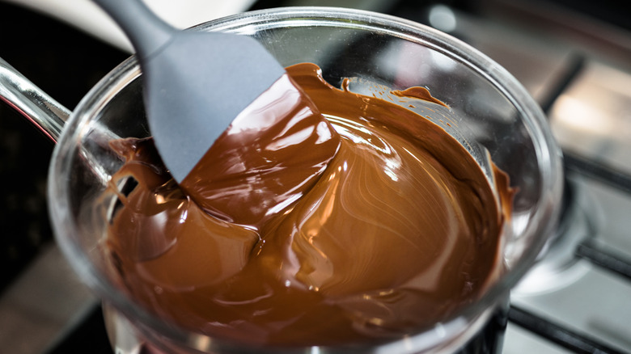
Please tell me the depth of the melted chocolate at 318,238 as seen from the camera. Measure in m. 0.363 meters.
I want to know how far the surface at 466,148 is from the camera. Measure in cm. 39.4 centimeters.
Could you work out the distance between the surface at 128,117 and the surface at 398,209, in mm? 108 millimeters.
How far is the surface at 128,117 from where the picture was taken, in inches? 15.0 inches.
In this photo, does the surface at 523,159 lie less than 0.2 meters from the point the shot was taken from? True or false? False.
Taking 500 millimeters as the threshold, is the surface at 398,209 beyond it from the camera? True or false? False.
